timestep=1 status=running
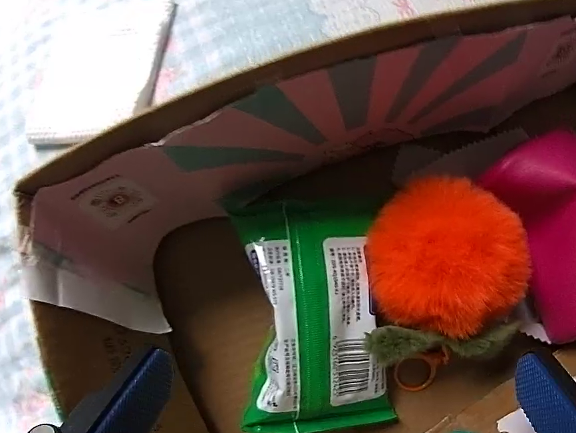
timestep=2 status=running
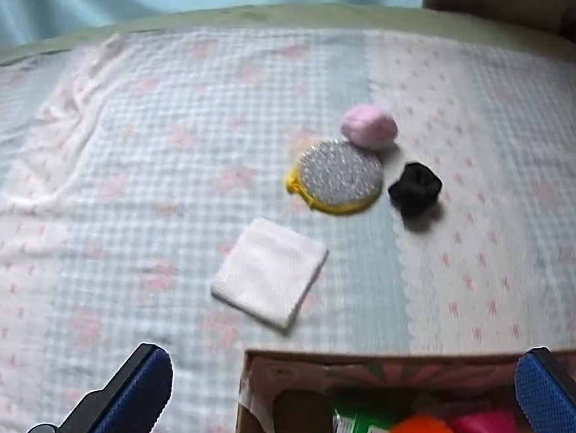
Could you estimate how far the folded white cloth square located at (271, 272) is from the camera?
0.451 m

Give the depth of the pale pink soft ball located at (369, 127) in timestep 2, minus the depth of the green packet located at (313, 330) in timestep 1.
0.340 m

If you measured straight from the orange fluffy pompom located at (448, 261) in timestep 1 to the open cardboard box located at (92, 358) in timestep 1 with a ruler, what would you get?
0.145 m

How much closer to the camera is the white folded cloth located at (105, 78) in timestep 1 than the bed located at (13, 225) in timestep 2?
0.220 m

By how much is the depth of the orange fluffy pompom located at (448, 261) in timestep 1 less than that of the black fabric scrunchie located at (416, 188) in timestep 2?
0.324 m

